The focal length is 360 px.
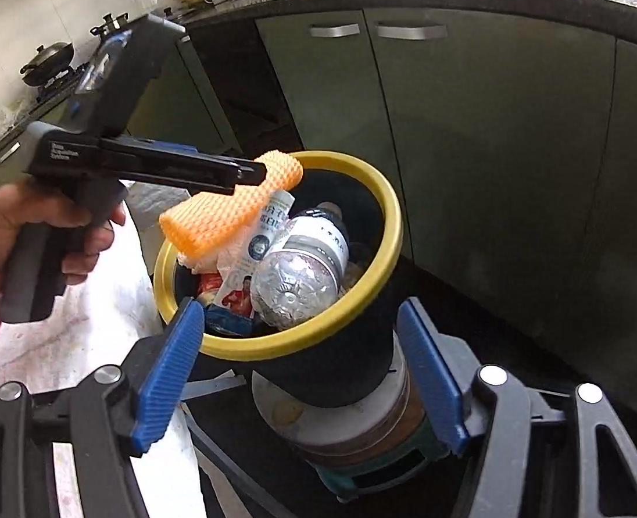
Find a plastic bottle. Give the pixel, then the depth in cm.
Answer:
[304,267], 25.0 cm

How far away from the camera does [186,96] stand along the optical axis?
1.508 meters

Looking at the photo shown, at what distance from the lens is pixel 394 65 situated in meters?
0.517

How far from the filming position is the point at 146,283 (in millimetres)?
362

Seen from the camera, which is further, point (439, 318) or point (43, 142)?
point (439, 318)

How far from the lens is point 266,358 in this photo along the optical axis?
0.776ft

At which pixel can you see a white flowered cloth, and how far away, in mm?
[47,354], 216 mm

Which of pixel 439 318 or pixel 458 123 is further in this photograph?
pixel 439 318

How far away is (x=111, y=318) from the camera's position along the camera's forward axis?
0.244 meters

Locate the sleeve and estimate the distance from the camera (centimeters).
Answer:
(228,209), 27.5 centimeters

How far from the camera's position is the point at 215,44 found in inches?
39.83

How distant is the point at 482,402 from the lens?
0.250ft

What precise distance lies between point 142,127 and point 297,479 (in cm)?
155.9

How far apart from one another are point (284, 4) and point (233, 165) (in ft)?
2.021

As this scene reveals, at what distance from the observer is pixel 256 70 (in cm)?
92.3

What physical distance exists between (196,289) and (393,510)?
2.160ft

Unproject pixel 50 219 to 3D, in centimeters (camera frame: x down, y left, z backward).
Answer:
(-1.7, 14.6, -15.4)

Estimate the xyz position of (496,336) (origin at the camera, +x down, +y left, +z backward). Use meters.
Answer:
(0.199, -0.431, -0.780)

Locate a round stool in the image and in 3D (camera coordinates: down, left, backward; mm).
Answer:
(349, 439), at (229, -41, -410)

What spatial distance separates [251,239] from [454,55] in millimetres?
381

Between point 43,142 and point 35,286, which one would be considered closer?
point 43,142
